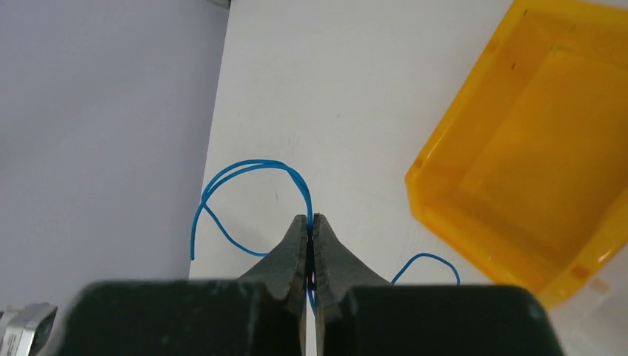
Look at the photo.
Q: Would you say point (225, 150) sits under 50 cm away from the camera?
1. Yes
2. No
A: 2
Q: please estimate depth for point (104, 271)
1. 33 cm
2. 23 cm
3. 46 cm
4. 66 cm
A: 4
Q: what depth is point (544, 186) at
1. 49 cm
2. 24 cm
A: 2
Q: Is point (62, 39) less than 82 cm out from the lens?
1. Yes
2. No
A: 1
Q: Please report the distance between the lens and point (398, 60).
1. 18 cm
2. 34 cm
A: 2
Q: Please identify which of point (318, 61) and point (438, 76) is nearest the camera.
1. point (318, 61)
2. point (438, 76)
A: 2
Q: Give the 3D distance separating point (438, 76) and point (225, 150).
1. 5 cm
2. 41 cm
3. 21 cm
4. 11 cm
A: 2
